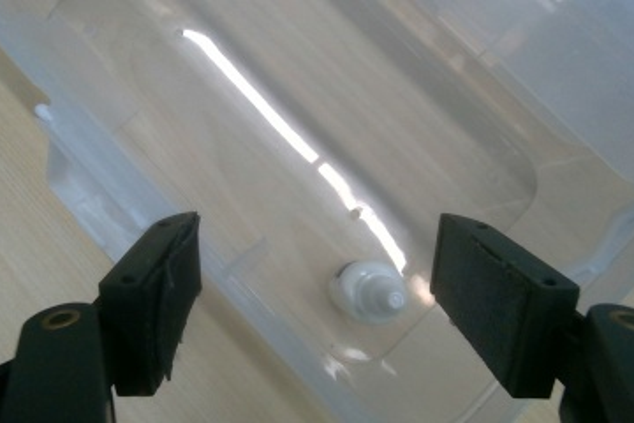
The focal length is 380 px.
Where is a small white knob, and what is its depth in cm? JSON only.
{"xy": [367, 291], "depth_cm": 22.8}
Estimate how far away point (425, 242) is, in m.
0.235
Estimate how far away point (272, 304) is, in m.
0.229
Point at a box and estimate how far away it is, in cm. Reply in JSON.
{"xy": [367, 133], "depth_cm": 24.4}
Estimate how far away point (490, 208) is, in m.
0.238
